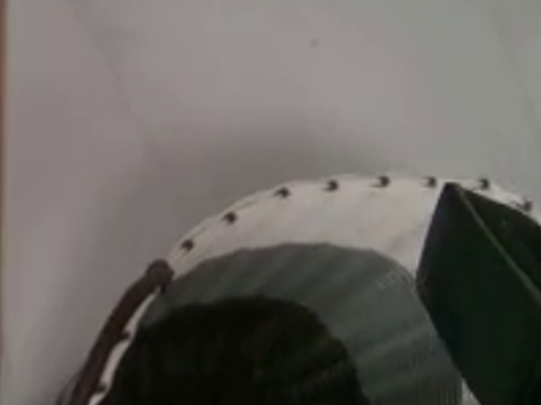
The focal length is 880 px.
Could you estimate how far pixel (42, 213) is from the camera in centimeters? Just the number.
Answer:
105.0
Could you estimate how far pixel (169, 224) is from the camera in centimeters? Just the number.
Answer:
109.6
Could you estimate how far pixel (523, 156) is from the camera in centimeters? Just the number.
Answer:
128.8
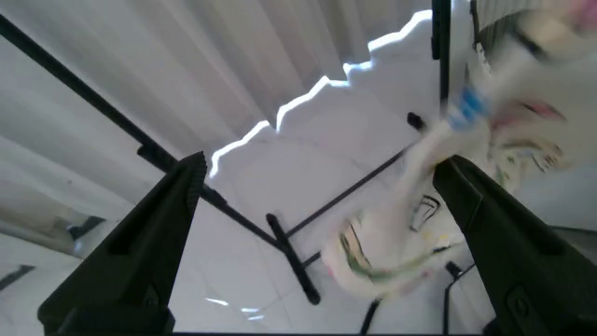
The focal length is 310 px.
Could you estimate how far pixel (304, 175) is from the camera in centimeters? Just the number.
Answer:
132.6
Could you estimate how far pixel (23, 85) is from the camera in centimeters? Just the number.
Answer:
105.4
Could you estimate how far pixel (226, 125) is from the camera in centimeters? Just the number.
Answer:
158.3
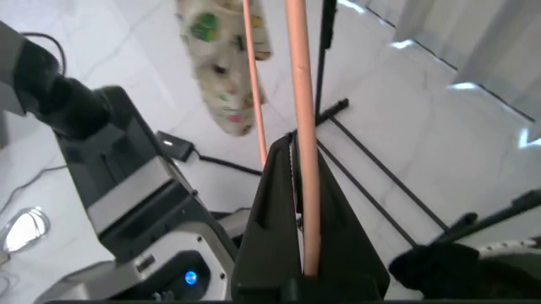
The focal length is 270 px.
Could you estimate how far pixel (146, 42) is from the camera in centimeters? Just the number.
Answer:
171.2
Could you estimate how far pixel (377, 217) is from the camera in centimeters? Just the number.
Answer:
109.7
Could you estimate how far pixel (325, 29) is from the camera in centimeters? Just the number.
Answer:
87.4
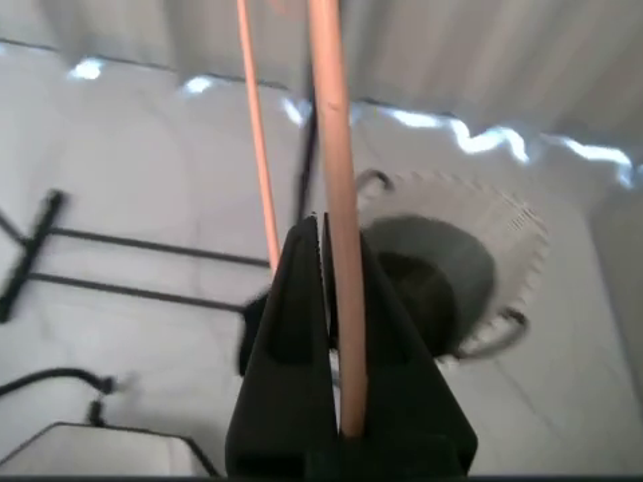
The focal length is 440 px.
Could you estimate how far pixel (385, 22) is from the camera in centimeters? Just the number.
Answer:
122.8
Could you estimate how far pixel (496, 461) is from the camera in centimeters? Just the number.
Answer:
104.6
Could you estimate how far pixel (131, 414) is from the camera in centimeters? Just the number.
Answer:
97.8
